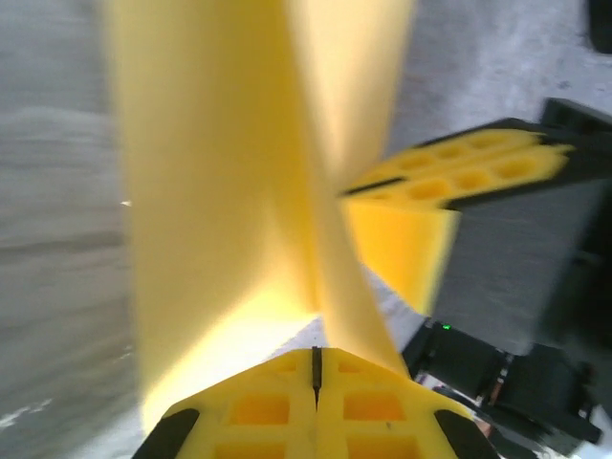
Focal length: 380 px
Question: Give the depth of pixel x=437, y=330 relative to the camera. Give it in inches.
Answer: I'd say 14.9 inches.

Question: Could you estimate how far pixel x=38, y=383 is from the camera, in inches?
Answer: Maybe 2.5 inches.

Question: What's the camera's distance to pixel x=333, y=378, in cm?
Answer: 7.4 centimeters or so.

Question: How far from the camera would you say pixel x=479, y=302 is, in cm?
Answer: 10.7 centimeters or so.

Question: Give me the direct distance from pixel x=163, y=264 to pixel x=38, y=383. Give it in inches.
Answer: About 1.1 inches apart.

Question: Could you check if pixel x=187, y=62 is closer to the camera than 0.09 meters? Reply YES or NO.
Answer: YES

